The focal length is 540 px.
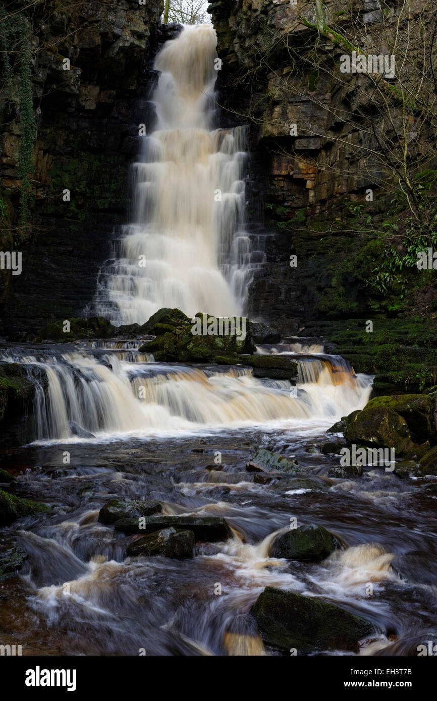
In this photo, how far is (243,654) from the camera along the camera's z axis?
3.71 m

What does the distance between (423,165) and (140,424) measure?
11320mm

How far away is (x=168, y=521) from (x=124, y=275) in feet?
56.1

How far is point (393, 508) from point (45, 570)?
3938mm

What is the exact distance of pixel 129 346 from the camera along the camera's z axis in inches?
602

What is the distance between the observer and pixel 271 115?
22969 millimetres

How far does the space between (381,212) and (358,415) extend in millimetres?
12452

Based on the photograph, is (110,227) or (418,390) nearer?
(418,390)

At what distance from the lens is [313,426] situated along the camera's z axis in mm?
11156

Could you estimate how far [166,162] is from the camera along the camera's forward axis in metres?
24.3

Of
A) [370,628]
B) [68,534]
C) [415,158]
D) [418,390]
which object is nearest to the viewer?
[370,628]

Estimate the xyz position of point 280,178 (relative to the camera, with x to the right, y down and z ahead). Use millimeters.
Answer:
(2664, -7427, 23375)

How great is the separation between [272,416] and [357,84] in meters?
14.3

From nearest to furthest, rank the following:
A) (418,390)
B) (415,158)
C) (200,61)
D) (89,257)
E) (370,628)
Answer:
1. (370,628)
2. (418,390)
3. (415,158)
4. (89,257)
5. (200,61)

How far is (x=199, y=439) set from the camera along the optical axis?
9.97 metres

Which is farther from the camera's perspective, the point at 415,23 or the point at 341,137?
the point at 341,137

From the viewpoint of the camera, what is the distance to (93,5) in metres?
21.8

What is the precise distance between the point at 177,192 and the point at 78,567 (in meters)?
20.9

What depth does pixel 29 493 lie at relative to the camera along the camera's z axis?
6484mm

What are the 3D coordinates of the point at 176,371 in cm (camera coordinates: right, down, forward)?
(-95, 49, 1236)

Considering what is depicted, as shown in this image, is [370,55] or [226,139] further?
[226,139]

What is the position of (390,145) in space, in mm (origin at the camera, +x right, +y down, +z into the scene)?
(5901, -7027, 18625)

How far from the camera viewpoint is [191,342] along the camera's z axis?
14312 mm
